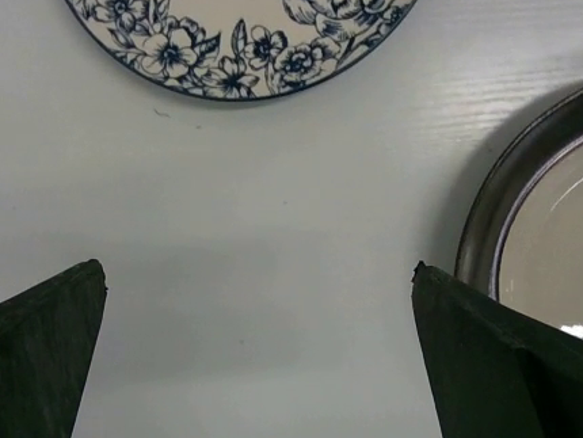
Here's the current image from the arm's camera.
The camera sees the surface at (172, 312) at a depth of 32 centimeters.
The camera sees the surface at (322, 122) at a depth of 30 centimeters.
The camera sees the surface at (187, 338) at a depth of 32 centimeters.
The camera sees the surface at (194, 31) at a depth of 29 centimeters.
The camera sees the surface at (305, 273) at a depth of 31 centimeters.
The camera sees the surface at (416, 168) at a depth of 30 centimeters.
